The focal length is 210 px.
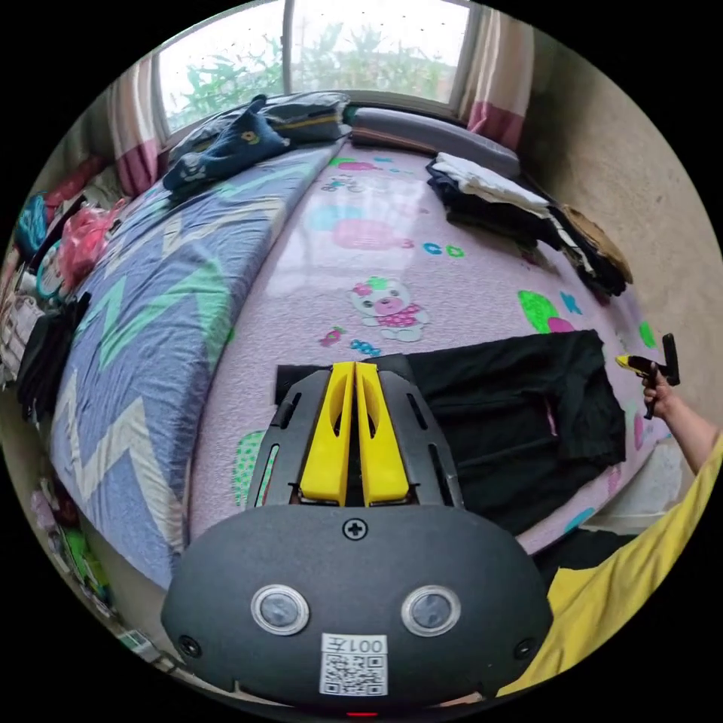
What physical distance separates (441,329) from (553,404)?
0.827 feet

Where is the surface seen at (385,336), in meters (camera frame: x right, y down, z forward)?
(0.034, -0.049, 0.324)

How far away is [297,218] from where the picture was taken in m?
0.43

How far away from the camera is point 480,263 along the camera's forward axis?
0.42 meters

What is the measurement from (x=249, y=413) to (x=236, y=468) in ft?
0.25

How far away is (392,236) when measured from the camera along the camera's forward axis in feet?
1.39

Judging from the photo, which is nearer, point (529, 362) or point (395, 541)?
point (395, 541)

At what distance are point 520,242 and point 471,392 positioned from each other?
22.69 inches

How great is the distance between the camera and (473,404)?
0.906 ft

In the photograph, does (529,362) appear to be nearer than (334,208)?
Yes

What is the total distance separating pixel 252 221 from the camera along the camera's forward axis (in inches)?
13.79

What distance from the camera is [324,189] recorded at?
1.647ft

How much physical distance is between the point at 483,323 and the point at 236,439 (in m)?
0.44

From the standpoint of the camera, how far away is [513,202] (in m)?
0.39

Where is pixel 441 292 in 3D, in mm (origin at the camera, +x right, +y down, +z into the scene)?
(145, -141, 369)

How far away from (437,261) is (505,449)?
37.9cm

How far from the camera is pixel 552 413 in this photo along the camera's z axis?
11.26 inches

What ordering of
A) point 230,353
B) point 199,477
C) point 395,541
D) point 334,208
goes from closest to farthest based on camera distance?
1. point 395,541
2. point 199,477
3. point 230,353
4. point 334,208

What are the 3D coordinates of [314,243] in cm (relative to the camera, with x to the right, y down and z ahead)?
(-10.5, -26.2, 39.7)

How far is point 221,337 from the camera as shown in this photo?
0.27 metres

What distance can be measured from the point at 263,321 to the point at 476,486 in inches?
15.71

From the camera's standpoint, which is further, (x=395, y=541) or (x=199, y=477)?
(x=199, y=477)

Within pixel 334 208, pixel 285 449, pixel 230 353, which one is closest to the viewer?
pixel 285 449
